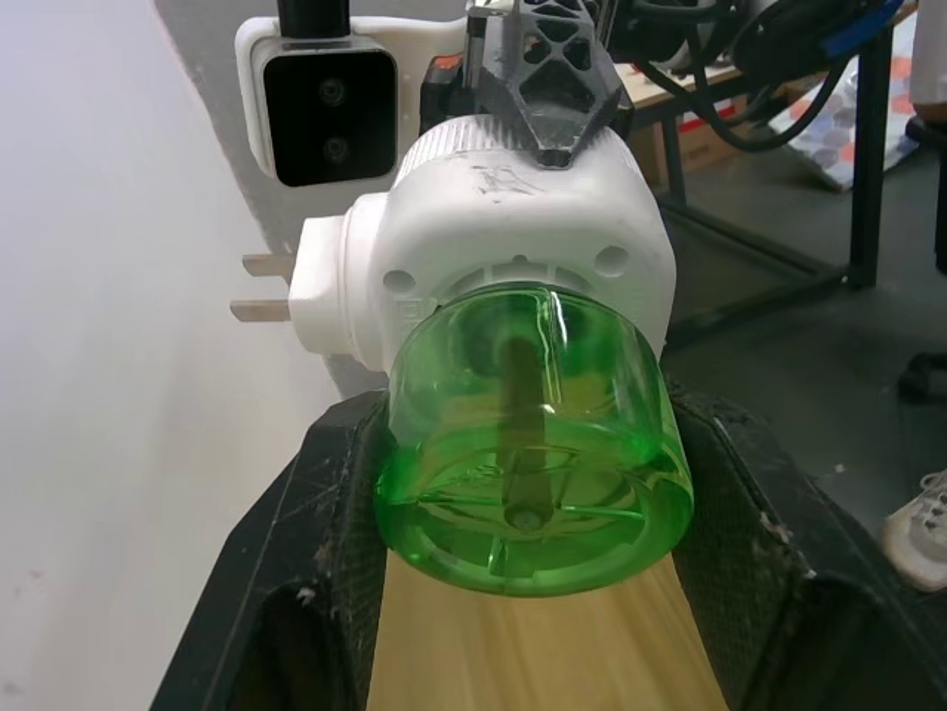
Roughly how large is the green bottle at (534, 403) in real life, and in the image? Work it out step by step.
Real span ≈ 4.4 cm
Edges: (534, 285), (534, 596)
Apparent span = 596 - 285 = 311 px
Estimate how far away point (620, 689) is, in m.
0.306
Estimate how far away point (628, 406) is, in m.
0.073
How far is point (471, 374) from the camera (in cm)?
7.7
